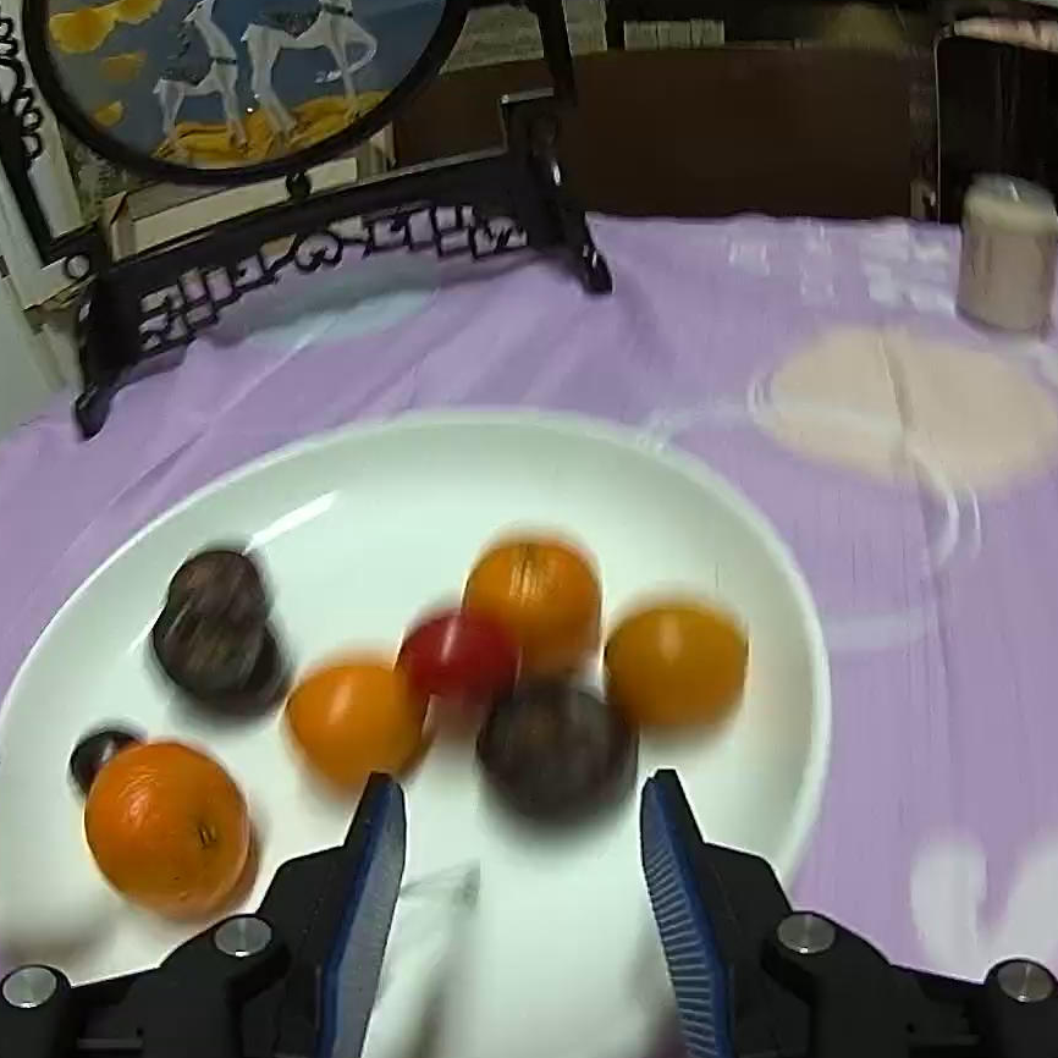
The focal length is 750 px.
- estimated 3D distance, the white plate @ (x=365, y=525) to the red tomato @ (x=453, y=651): 0.12 m
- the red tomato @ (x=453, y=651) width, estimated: 0.03 m
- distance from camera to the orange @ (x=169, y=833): 0.16 m
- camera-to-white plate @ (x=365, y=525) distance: 0.28 m
